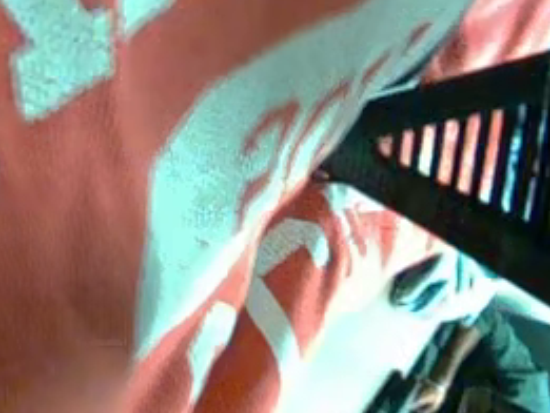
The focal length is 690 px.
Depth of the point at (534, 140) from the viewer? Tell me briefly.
The camera sees the point at (534, 140) at a depth of 163 mm.
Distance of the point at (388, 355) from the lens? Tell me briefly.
The point at (388, 355) appears at a camera distance of 530 mm.
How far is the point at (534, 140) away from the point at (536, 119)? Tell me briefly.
The real-world distance between the point at (534, 140) and the point at (536, 119) is approximately 5 mm.
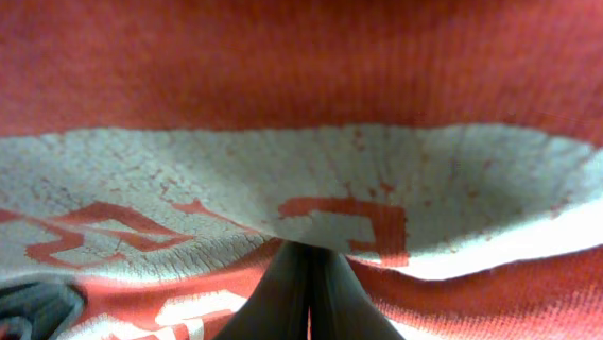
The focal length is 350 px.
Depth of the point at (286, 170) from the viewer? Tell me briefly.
The camera sees the point at (286, 170) at a depth of 76 mm.
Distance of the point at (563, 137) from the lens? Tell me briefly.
The point at (563, 137) appears at a camera distance of 61 mm.
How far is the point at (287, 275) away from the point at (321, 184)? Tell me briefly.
The real-world distance between the point at (287, 275) and the point at (321, 184) is approximately 21 mm.
